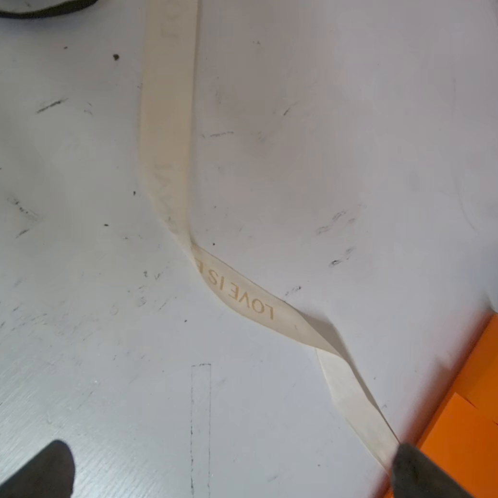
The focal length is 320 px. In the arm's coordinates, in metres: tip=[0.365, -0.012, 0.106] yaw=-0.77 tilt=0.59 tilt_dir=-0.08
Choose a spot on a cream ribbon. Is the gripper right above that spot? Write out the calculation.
Cream ribbon: at (242, 297)
Where the gripper would land: (151, 362)
Gap right in the image ~ 0.056 m
Gap up in the image ~ 0.030 m
Image right, in the arm's axes = (cos(yaw), sin(yaw)) = (cos(-0.77), sin(-0.77)) = (0.718, -0.696)
Image up, in the arm's axes = (-sin(yaw), cos(yaw)) = (0.696, 0.718)
Move = gap right * image right + gap up * image up = 0.056 * (0.718, -0.696) + 0.030 * (0.696, 0.718) = (0.061, -0.017) m
Target = tip + move = (0.365, -0.012) + (0.061, -0.017) = (0.426, -0.029) m
Distance to move = sqrt(0.061**2 + (-0.017)**2) = 0.063 m
Lined up (within 0.02 m)? 0.063 >= 0.02, so no
